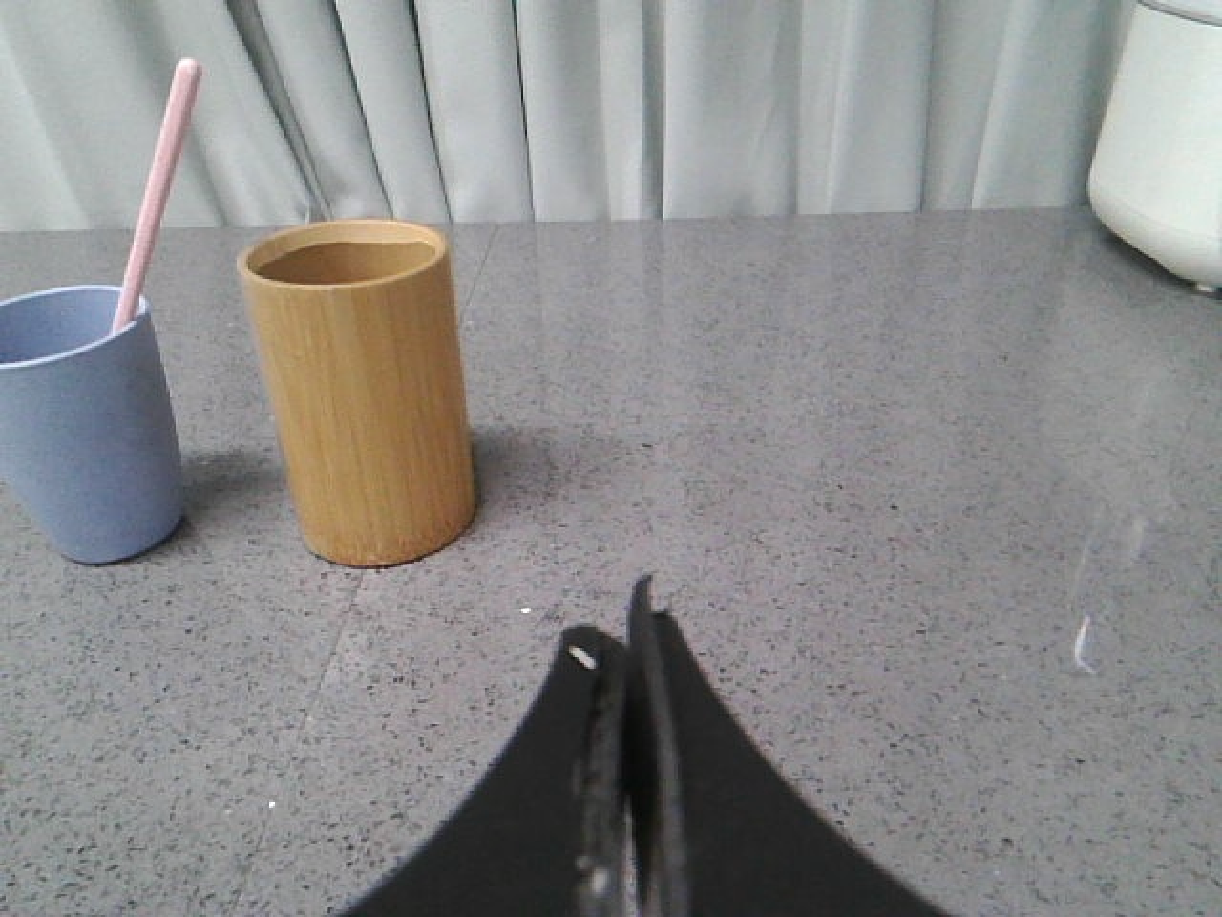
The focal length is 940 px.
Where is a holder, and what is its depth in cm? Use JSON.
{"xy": [361, 392], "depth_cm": 36.5}
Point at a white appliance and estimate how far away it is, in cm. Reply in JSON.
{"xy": [1165, 134], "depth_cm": 60.7}
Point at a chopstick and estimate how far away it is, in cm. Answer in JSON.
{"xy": [157, 186], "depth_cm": 35.9}
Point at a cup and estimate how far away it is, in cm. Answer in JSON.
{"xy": [84, 421], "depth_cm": 37.6}
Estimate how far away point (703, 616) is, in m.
0.38
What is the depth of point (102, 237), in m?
0.80
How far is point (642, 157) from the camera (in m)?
0.78
